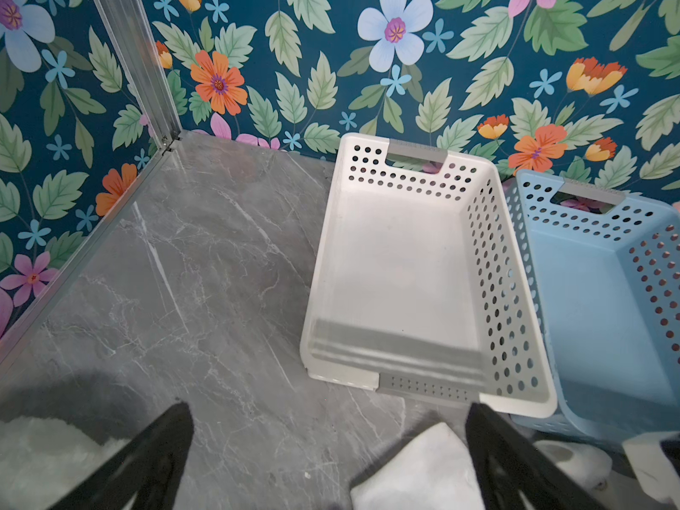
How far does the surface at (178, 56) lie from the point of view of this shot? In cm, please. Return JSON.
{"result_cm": 41.7}

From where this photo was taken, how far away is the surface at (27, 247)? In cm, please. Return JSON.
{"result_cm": 33.0}

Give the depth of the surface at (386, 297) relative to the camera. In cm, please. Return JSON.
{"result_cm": 34.7}

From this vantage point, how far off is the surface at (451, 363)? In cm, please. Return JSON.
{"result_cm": 31.4}

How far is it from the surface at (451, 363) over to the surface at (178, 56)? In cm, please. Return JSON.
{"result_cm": 53.8}

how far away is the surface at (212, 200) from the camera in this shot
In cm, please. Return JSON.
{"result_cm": 40.1}

